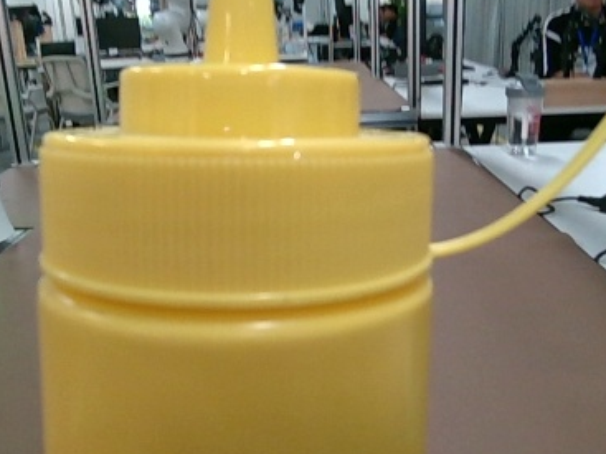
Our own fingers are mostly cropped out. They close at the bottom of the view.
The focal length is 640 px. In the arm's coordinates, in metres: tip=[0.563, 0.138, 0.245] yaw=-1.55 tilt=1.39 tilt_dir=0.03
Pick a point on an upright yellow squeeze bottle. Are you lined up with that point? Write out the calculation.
Upright yellow squeeze bottle: pixel (236, 311)
Spot straight below the gripper: below the image
Gap right in the image ≈ 0.007 m
Gap up in the image ≈ -0.072 m, after correcting for the viewing angle (in raw pixels, the point is above the landing spot)
Image right, in the arm's axes = (cos(yaw), sin(yaw)) = (cos(-1.55), sin(-1.55)) = (0.021, -1.000)
Image up, in the arm's axes = (-sin(yaw), cos(yaw)) = (1.000, 0.021)
Move = gap right × image right + gap up × image up = 0.007 × (0.021, -1.000) + (-0.072) × (1.000, 0.021) = (-0.072, -0.009) m
Target = tip + move = (0.563, 0.138) + (-0.072, -0.009) = (0.491, 0.129) m
Length of the move = √((-0.072)² + (-0.009)²) = 0.073 m
Lined up (within 0.02 m)? 0.073 ≥ 0.02, so no
